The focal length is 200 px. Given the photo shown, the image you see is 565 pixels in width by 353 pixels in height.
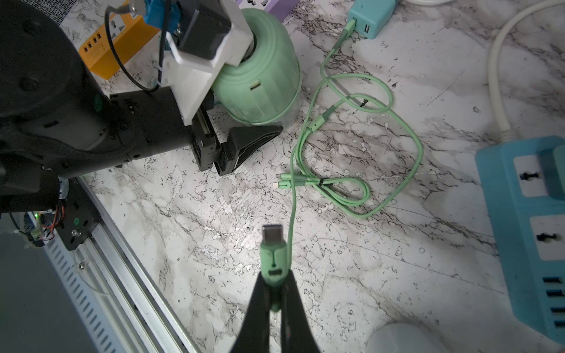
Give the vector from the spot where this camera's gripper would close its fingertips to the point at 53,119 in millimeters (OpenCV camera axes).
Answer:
(-115, -75, 6)

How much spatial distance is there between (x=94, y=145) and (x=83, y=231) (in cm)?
26.7

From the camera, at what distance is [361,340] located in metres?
0.216

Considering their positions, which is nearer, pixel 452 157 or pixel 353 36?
pixel 452 157

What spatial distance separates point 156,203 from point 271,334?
230 mm

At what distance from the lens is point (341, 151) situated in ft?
0.800

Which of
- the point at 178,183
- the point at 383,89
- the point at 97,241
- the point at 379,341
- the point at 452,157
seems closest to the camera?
the point at 379,341

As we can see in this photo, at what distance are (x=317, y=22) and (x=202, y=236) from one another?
0.319 meters

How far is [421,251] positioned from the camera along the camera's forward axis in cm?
21.2

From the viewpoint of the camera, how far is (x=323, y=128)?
0.252 meters

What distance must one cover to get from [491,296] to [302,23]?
36.4 centimetres

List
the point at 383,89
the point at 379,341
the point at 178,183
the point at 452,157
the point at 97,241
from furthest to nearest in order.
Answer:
the point at 97,241 → the point at 178,183 → the point at 383,89 → the point at 452,157 → the point at 379,341

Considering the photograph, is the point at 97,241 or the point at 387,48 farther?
the point at 97,241

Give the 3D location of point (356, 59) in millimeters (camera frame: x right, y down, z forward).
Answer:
(104, -134, 253)

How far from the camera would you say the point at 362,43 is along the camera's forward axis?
0.254 m

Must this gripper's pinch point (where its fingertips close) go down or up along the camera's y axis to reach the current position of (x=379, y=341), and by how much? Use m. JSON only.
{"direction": "down", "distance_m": 0.106}

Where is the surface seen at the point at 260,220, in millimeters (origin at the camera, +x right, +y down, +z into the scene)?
(-20, 60, 258)

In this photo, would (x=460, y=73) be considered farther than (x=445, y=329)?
Yes

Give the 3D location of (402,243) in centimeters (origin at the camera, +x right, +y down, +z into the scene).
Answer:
(14.0, 7.4, 21.7)

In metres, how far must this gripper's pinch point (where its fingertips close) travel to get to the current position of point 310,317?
0.178

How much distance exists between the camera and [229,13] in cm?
13.2

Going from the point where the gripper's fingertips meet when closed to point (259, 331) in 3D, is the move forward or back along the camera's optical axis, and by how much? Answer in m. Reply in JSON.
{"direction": "back", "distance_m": 0.034}

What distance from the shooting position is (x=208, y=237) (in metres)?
0.272

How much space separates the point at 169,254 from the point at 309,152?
0.238m

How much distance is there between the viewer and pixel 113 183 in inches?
12.71

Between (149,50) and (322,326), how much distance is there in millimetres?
462

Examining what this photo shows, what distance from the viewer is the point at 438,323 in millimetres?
202
